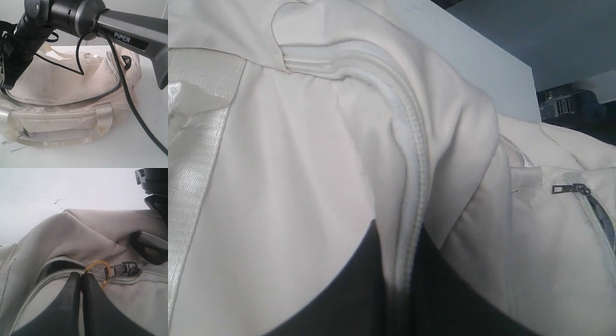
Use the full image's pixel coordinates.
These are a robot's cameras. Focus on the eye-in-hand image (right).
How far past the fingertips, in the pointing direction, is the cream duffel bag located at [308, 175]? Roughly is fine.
Still 0.10 m.
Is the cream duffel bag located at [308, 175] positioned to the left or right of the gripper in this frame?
The answer is left.
